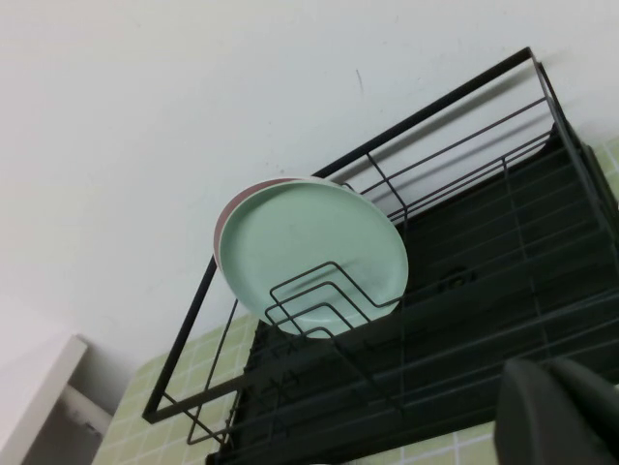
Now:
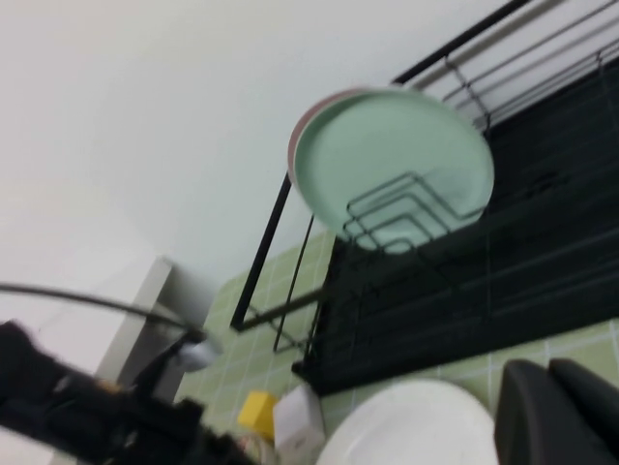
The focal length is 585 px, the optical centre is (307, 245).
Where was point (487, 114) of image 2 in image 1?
[405, 207]
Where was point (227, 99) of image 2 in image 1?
[155, 179]
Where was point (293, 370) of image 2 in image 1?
[207, 462]
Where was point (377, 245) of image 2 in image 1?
[299, 330]
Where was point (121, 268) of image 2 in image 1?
[31, 346]
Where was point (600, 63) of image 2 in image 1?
[505, 166]
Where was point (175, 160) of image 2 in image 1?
[98, 236]
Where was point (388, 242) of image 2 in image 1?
[309, 329]
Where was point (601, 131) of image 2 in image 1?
[506, 229]
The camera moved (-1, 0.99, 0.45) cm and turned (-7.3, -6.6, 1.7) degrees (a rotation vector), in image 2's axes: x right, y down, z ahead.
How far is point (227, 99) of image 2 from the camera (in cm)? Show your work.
In image 1: (155, 179)
Lens distortion: small
Without the rotation = (155, 179) rotated by (7.3, 6.6, -1.7) degrees = (220, 108)
Shift in y = 108 - 99 = 9 px, too small to triangulate
Depth ≈ 76.0 cm
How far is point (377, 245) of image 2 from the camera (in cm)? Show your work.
In image 1: (299, 330)
Lens distortion: small
Without the rotation = (299, 330) rotated by (7.3, 6.6, -1.7) degrees = (368, 254)
Shift in x = 368 - 377 = -9 px, too small to triangulate
Depth ≈ 61.1 cm
